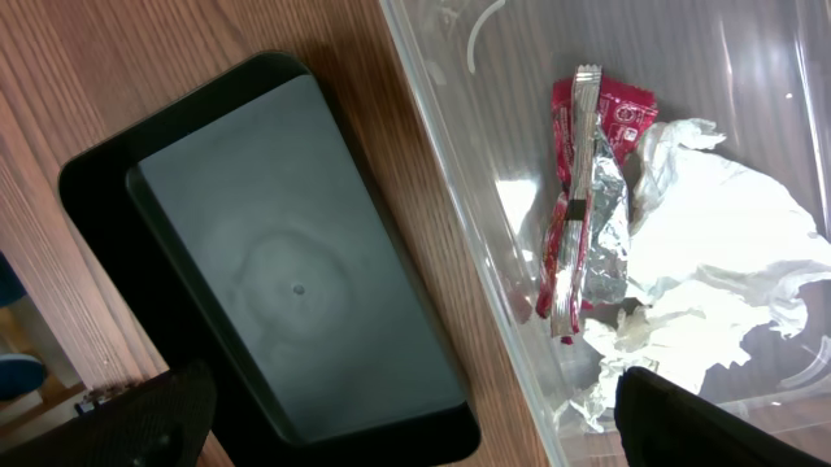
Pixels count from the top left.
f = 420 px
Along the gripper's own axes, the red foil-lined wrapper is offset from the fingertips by 7.5 cm right, 0.4 cm up and 11.0 cm forward.
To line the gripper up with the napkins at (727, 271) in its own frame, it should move 16.7 cm right and 4.4 cm down.
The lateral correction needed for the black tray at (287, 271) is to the left.
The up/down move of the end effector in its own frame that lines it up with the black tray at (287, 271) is 8.2 cm down.
